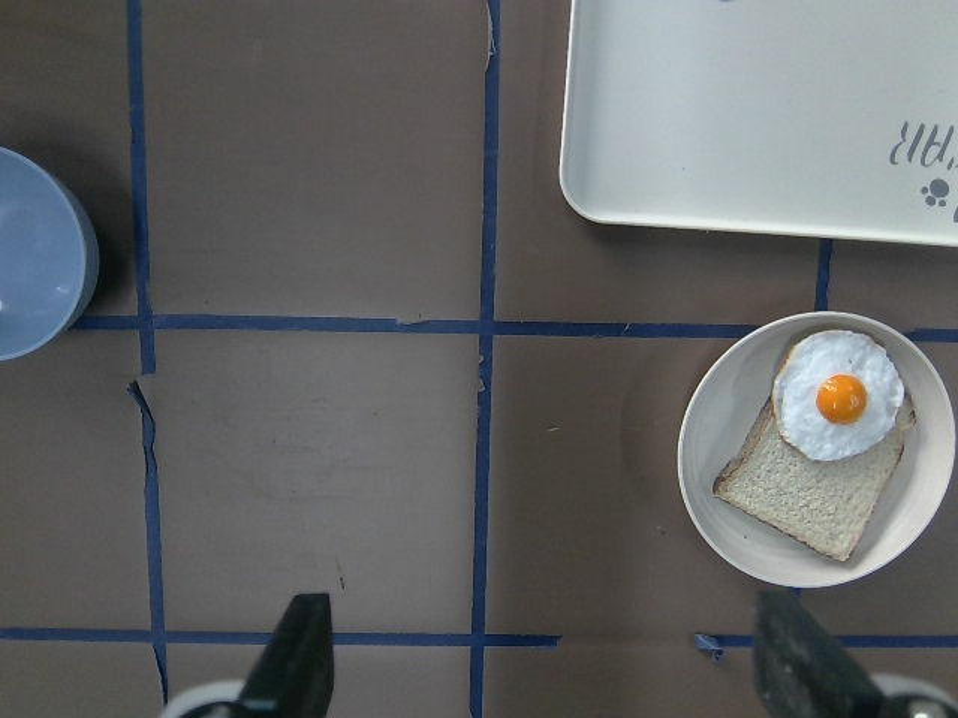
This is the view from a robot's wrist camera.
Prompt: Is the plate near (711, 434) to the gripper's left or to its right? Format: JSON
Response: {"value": "right"}

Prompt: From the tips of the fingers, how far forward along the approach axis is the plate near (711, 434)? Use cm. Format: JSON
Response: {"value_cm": 33.9}

